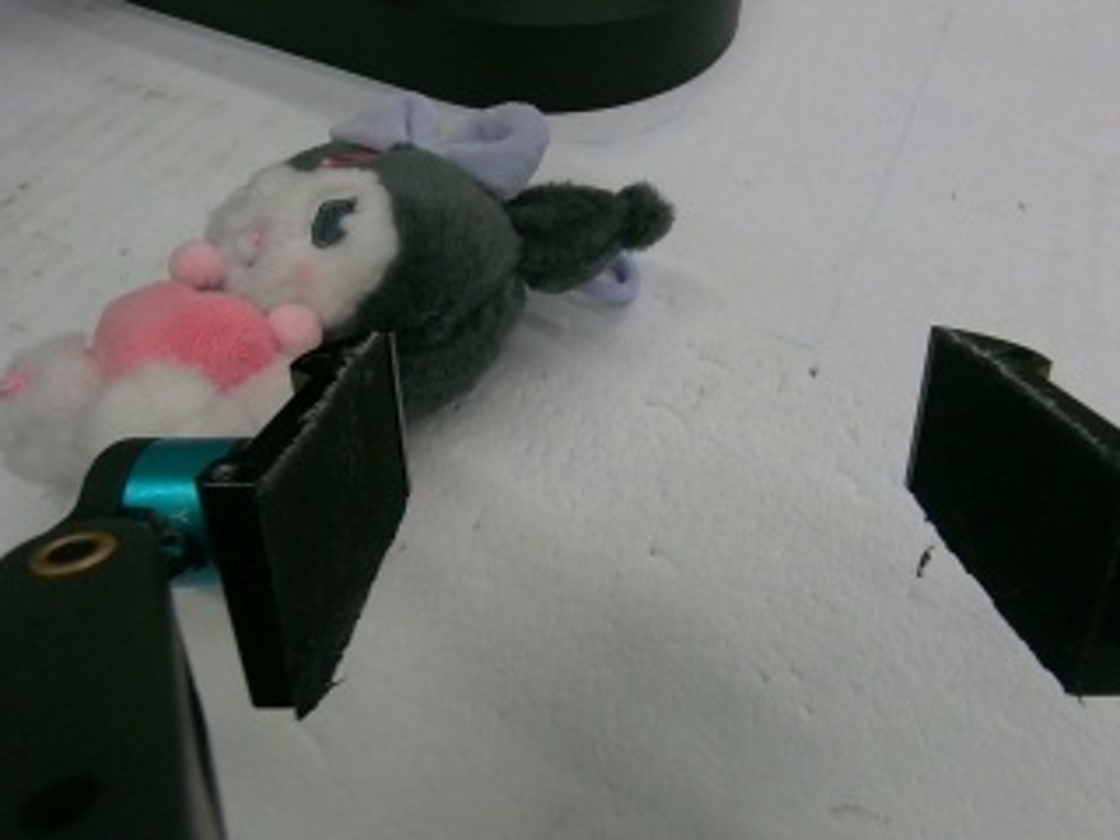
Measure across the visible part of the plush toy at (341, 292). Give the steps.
Physical size ≈ 10.5 cm
Opposite edges: (21, 474), (530, 186)
Size in the image = √((530 - 21)² + (474 - 186)²) = 585 px
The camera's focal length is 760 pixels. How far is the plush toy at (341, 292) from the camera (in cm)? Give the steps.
Distance = focal length · physical size / size in the image = 760 · 10.5 / 585 = 13.6 cm
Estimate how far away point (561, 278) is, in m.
0.162
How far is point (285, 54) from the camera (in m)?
0.270
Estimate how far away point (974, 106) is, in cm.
25.9
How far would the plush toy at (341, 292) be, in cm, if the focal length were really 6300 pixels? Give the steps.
Distance = focal length · physical size / size in the image = 6300 · 10.5 / 585 = 113.1 cm
